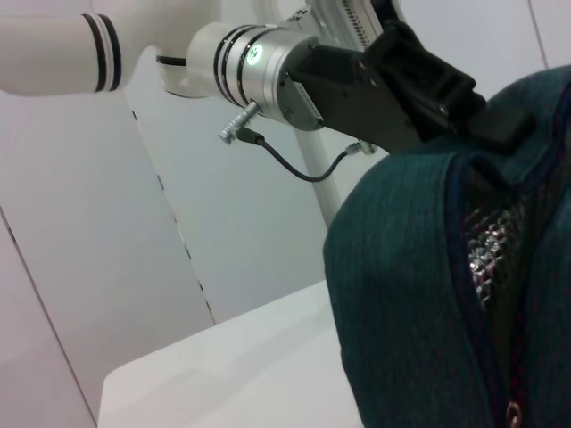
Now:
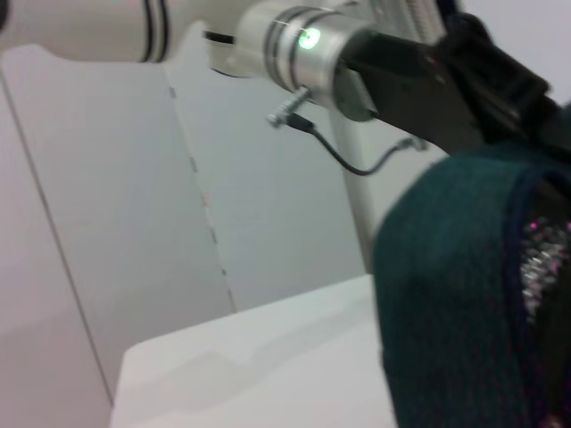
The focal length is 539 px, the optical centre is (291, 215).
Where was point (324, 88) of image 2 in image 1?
[270, 101]
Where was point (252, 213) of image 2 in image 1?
[223, 227]
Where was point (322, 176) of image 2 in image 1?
[290, 185]
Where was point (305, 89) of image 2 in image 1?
[253, 103]
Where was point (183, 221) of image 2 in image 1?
[155, 241]
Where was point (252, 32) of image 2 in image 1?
[202, 53]
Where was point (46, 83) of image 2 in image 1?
[5, 115]
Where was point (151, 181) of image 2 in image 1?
[119, 204]
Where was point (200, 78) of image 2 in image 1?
[160, 98]
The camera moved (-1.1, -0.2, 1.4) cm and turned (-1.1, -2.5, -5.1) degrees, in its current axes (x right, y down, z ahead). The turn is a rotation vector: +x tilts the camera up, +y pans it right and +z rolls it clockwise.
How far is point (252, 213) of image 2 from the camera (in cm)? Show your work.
Match in image 1: (223, 227)
Lens distortion: small
Without the rotation = (223, 227) rotated by (1.1, 2.5, 5.1) degrees = (246, 212)
Parallax in x = 246 − 252 = -6 px, too small to triangulate
Depth by eye ≈ 126.3 cm
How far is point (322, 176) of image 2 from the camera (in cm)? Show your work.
Match in image 1: (290, 185)
Lens distortion: small
Without the rotation = (290, 185) rotated by (1.1, 2.5, 5.1) degrees = (317, 176)
Parallax in x = 317 − 322 = -5 px, too small to triangulate
Depth by eye ≈ 120.6 cm
